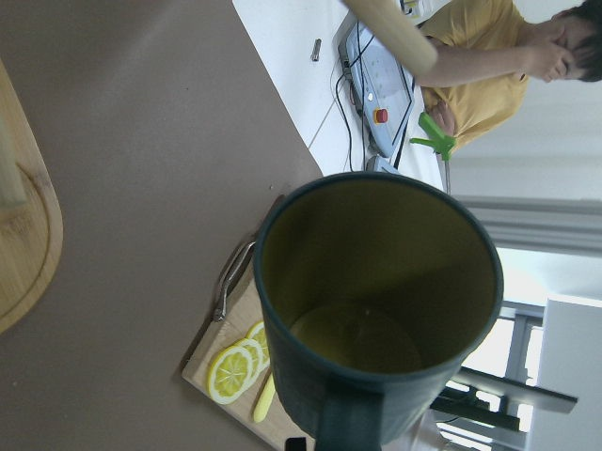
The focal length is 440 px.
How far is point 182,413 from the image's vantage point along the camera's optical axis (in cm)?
41.9

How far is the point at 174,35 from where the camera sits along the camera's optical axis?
0.38 meters

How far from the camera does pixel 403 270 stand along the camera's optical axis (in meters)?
0.16

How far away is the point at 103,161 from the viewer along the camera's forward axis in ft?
1.07

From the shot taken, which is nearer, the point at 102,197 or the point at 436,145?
the point at 102,197

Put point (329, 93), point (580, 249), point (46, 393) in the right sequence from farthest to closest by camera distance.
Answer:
point (329, 93) → point (580, 249) → point (46, 393)

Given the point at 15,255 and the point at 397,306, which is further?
the point at 15,255

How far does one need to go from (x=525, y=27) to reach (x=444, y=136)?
1.267 feet

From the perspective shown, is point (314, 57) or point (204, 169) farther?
point (314, 57)

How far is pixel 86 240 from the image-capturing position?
0.32 m

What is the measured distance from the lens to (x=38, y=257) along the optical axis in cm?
28.4

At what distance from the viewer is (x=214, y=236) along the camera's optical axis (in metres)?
0.44

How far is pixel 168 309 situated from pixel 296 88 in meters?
0.46

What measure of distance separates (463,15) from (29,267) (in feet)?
4.09

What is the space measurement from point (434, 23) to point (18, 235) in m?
1.23

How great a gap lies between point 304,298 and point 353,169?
75.0 cm

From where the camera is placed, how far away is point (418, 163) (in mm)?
1269

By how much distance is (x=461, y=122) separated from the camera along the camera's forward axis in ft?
4.58

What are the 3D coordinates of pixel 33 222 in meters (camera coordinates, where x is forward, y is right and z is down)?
(0.280, -0.172, -0.004)

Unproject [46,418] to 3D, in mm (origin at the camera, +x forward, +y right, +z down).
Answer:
(306, -180, 134)

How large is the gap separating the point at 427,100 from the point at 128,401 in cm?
119.4

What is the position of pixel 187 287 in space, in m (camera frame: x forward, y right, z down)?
(0.410, -0.107, 0.055)

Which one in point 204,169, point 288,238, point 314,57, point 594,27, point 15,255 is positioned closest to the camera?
point 288,238
